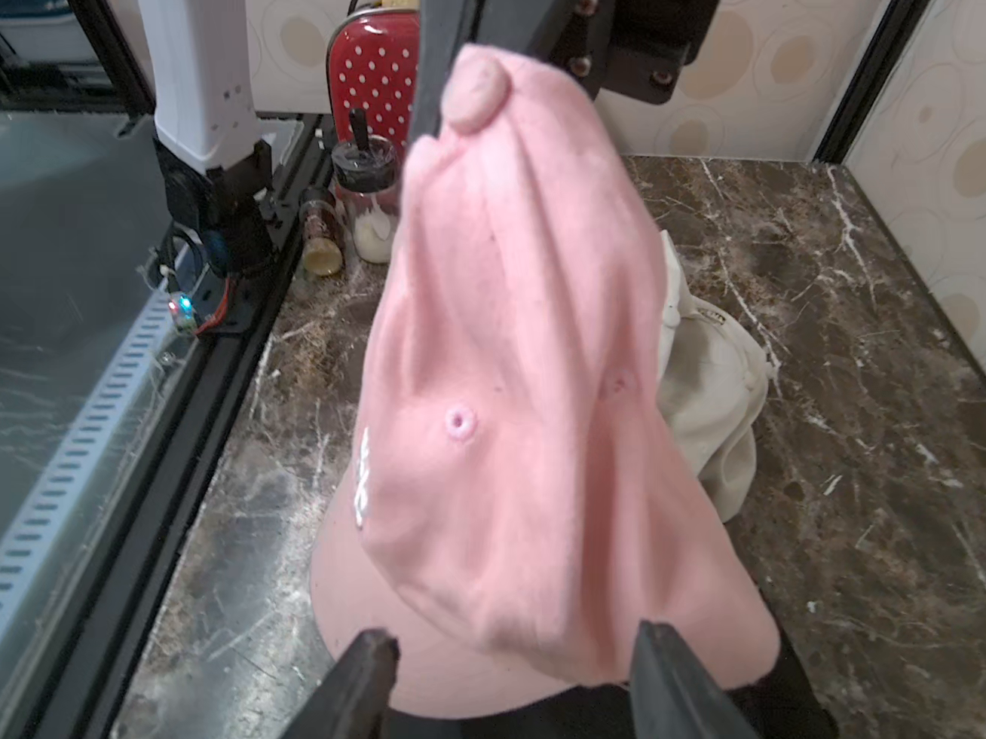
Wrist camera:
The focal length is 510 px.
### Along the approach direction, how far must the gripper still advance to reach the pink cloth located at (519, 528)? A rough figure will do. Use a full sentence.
Along where the gripper points, the separation between its tips and the pink cloth located at (519, 528) is 2 cm.

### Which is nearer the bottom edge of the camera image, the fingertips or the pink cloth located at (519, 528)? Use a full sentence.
The fingertips are nearer the bottom of the camera image than the pink cloth located at (519, 528).

